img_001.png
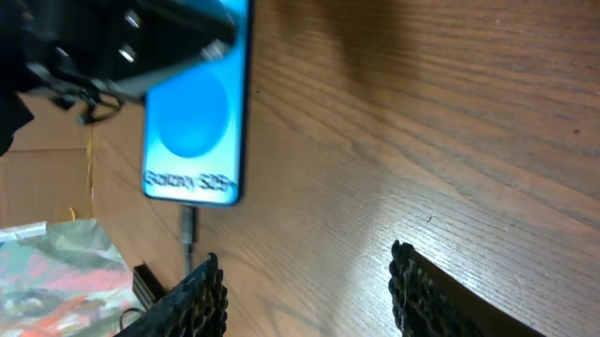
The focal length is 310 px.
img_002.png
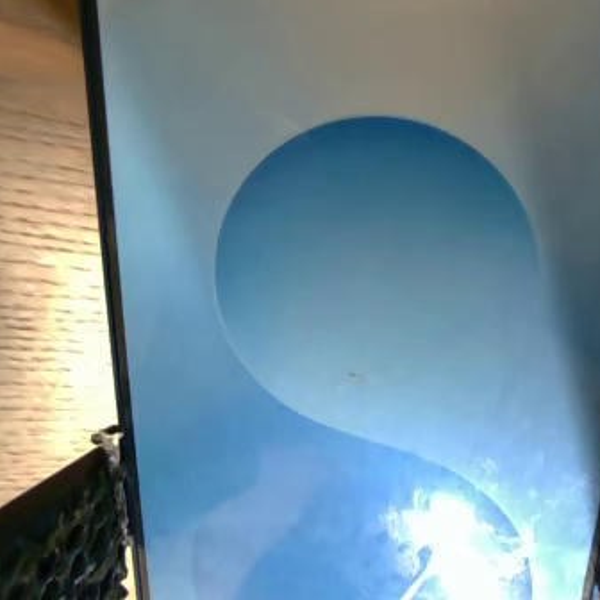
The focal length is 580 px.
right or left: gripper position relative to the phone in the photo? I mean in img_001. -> right
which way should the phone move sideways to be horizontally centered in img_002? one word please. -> left
